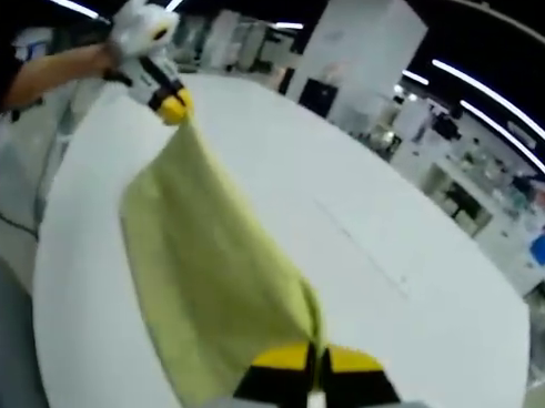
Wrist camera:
**From where this photo was taken, how far away is the spot at (x=204, y=308), in meters?**
0.19 m.

**Estimate depth: the spot at (x=484, y=104). (in meters)**
3.53 m.

**Range to the spot at (x=427, y=83), in meters?**
4.33 m.

**What's the range from the camera to the spot at (x=325, y=277), in meters?**
0.35 m.

